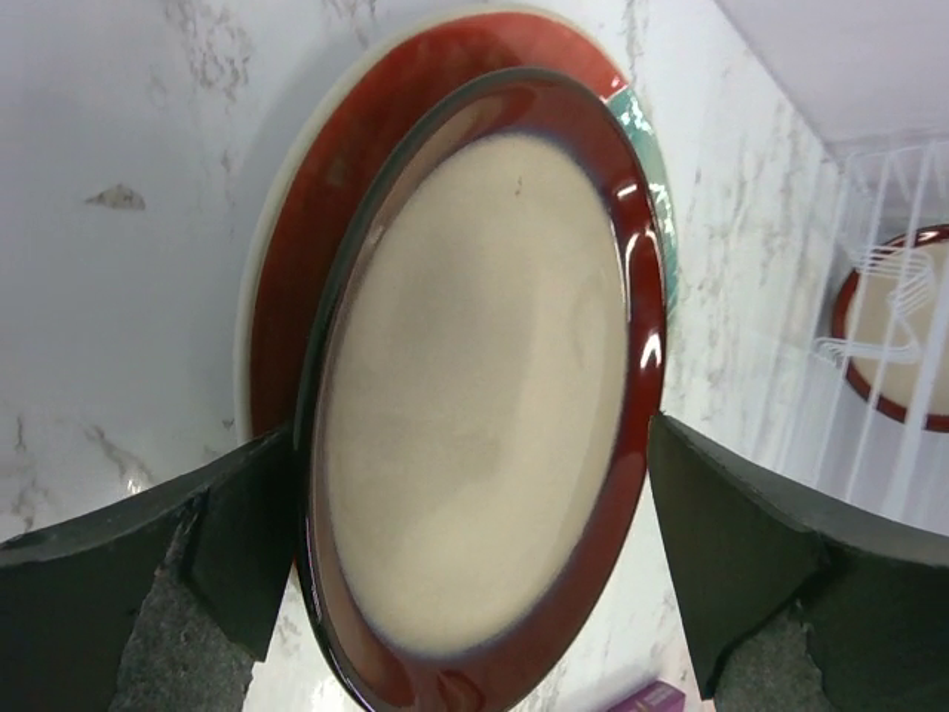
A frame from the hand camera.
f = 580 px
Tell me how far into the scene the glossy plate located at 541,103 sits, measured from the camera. Looks like 17.7 centimetres.
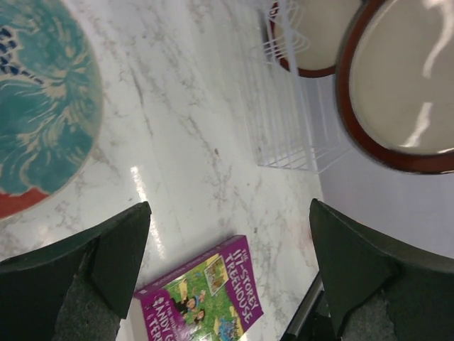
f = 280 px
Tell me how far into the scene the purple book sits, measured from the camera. Looks like 34.7 centimetres.
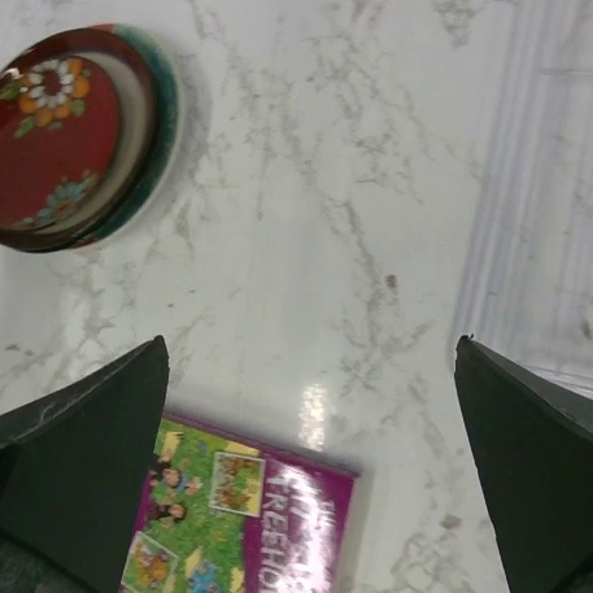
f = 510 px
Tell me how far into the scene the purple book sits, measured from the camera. Looks like 34.7 centimetres.
